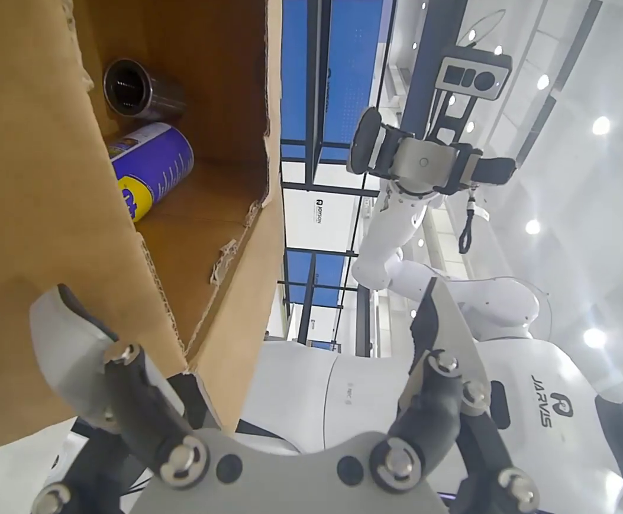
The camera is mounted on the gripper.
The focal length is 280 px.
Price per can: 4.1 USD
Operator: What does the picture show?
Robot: A gripper camera's sideways view of an open cardboard box with a can and a metal cylinder inside, beside a white robot marked JARVIS in a bright indoor space.
Operator: What's the range from the camera to the spot at pixel (188, 240), in cm? Round it. Format: JSON
Robot: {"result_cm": 26}
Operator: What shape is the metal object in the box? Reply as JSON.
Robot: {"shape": "cylinder"}
Operator: The spot at pixel (563, 223) is how far from the camera, in cm? Round it. Format: JSON
Robot: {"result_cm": 415}
Operator: What distance is the torso at (555, 378) from the camera at, in cm? Round it. Format: JSON
Robot: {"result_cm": 41}
Operator: The spot at pixel (61, 297) or the spot at pixel (492, 171): which one is farther away from the camera? Format: JSON
Robot: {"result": "spot at pixel (492, 171)"}
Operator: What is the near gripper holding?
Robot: Nothing; its jaws are open.
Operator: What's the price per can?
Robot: 4.1 USD
